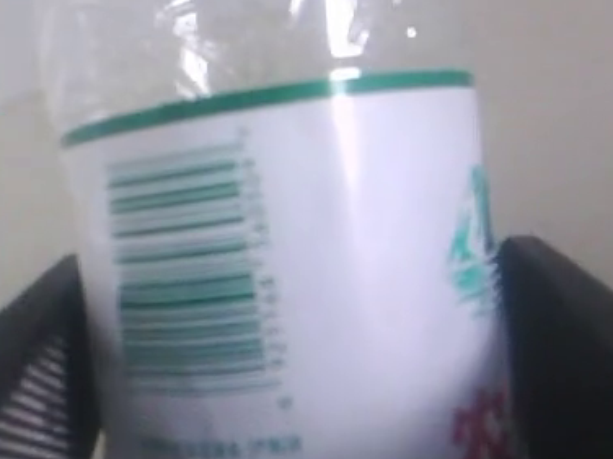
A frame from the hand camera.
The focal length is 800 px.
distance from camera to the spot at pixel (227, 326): 95 mm
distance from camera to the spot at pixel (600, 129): 431 mm
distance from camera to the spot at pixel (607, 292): 101 mm
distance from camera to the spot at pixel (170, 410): 100 mm
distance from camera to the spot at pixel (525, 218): 439 mm
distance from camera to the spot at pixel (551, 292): 102 mm
